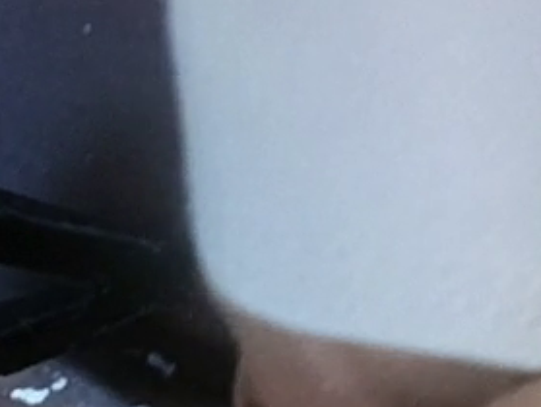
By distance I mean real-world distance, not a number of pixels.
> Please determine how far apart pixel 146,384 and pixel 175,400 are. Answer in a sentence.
distance from pixel 146,384 to pixel 175,400 is roughly 0.7 cm
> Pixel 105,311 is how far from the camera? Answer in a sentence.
Along the camera's viewing axis, pixel 105,311 is 11.4 cm out.
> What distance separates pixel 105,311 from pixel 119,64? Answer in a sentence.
Going straight from pixel 105,311 to pixel 119,64 covers 4.6 cm.
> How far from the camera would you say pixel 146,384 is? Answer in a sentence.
The distance from the camera to pixel 146,384 is 12.2 cm.
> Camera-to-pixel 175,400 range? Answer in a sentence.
The distance from the camera to pixel 175,400 comes out to 12.0 cm.
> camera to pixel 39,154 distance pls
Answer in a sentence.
The distance from the camera to pixel 39,154 is 12.8 cm.
